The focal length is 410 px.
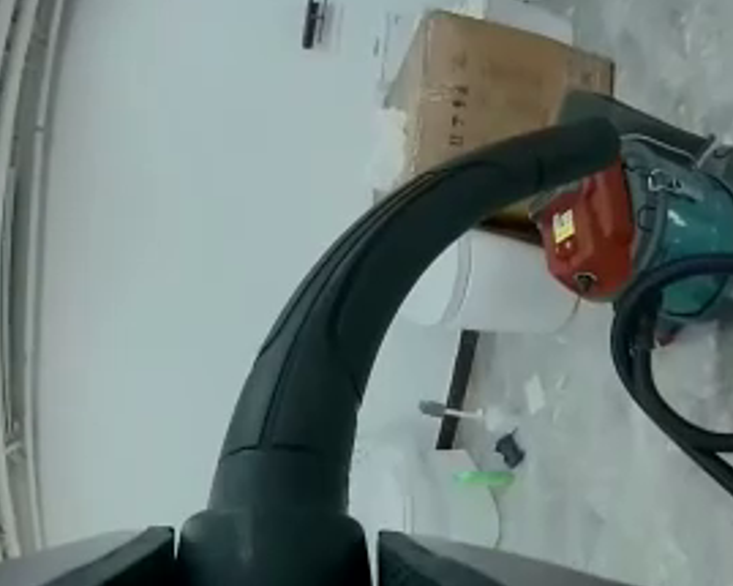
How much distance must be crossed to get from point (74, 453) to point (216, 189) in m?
1.80

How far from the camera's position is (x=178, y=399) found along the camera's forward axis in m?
2.01

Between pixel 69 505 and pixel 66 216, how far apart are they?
1.83 meters

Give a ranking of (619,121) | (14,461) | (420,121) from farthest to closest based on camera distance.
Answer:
1. (14,461)
2. (420,121)
3. (619,121)

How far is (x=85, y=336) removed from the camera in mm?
1919

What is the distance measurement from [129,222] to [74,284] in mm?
485

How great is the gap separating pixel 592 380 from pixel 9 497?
290.3 cm

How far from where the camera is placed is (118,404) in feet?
6.46

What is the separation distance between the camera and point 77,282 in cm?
189.1

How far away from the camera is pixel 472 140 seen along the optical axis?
119.6 cm

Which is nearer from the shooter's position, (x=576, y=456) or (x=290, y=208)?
(x=576, y=456)

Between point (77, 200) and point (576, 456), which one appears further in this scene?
point (77, 200)

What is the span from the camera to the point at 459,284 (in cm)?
126.3

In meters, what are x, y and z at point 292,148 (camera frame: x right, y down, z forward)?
(-0.345, -0.720, 1.976)

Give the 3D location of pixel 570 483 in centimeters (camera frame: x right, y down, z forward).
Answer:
(65.8, 57.4, 119.3)

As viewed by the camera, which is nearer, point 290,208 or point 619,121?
point 619,121

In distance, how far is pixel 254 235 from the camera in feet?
6.52

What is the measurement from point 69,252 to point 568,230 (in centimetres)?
226.9

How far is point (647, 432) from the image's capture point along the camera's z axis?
956 millimetres

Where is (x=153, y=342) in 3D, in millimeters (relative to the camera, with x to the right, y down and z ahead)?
(-1115, 253, 1968)

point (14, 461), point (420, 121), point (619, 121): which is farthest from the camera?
point (14, 461)

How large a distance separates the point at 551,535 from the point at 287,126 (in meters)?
2.03

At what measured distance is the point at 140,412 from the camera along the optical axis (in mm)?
1986
